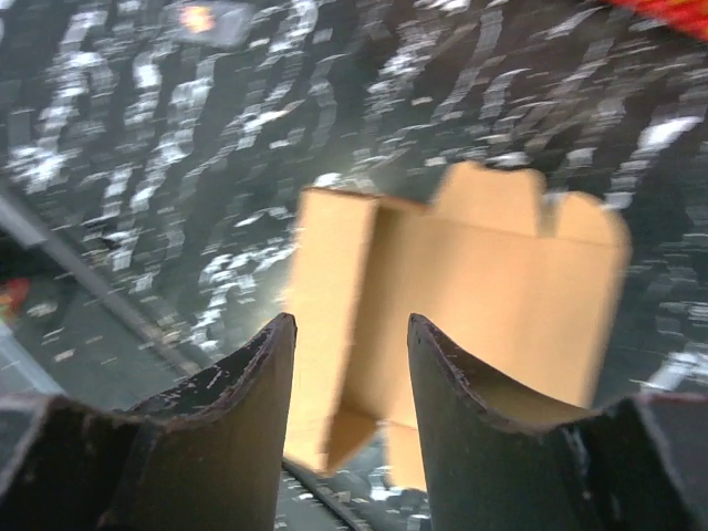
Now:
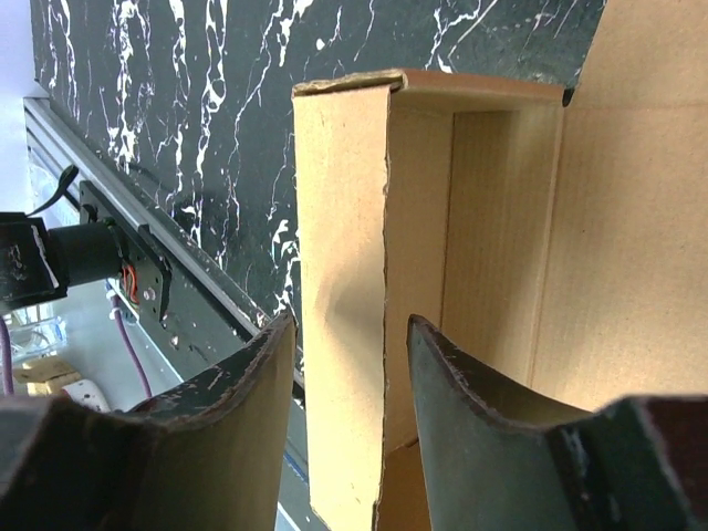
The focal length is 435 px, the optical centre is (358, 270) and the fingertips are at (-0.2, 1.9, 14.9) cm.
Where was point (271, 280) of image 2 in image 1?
[200, 299]
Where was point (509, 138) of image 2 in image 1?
[395, 227]
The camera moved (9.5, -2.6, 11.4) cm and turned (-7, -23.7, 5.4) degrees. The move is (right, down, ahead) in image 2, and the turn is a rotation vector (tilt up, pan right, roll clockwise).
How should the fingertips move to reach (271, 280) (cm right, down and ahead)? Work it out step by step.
Same point in image 1: (200, 299)
Lens distortion: small
Corrected for the turn = (200, 299) rotated by (7, 23.7, -5.4) degrees = (387, 251)
Disparity in x = 387 - 271 = 116 px
Pixels from centre = 387 - 358 = 29 px
Depth = (focal length * move right - pixels from centre * move ahead) / disparity = (435 * 9.5 - 29 * 11.4) / 116 = (4132.5 - 330.6) / 116 = 3801.9 / 116 = 32.8 cm
Right of the camera = (x - centre x) * depth / focal length = (271 - 358) * 32.8 / 435 = -6.6 cm
Down from the camera = (y - centre y) * depth / focal length = (280 - 270) * 32.8 / 435 = 0.8 cm
Offset = (right, down, depth) - fingertips = (-6.6, 0.8, 32.8) - (-0.2, 1.9, 14.9) = (-6.4, -1.1, 17.9) cm
Would closing now pinch that exact spot? no
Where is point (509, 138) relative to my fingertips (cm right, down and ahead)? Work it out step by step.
Same point in image 1: (395, 227)
Lens distortion: small
Corrected for the turn = (395, 227) rotated by (7, 23.7, -5.4) degrees = (590, 149)
Disparity in x = 590 - 509 = 81 px
Pixels from centre = 590 - 358 = 232 px
Depth = (focal length * move right - pixels from centre * move ahead) / disparity = (435 * 9.5 - 232 * 11.4) / 81 = (4132.5 - 2644.8) / 81 = 1487.7 / 81 = 18.4 cm
Right of the camera = (x - centre x) * depth / focal length = (509 - 358) * 18.4 / 435 = 6.4 cm
Down from the camera = (y - centre y) * depth / focal length = (138 - 270) * 18.4 / 435 = -5.6 cm
Offset = (right, down, depth) - fingertips = (6.4, -5.6, 18.4) - (-0.2, 1.9, 14.9) = (6.6, -7.5, 3.5) cm
Would closing now pinch that exact spot? no
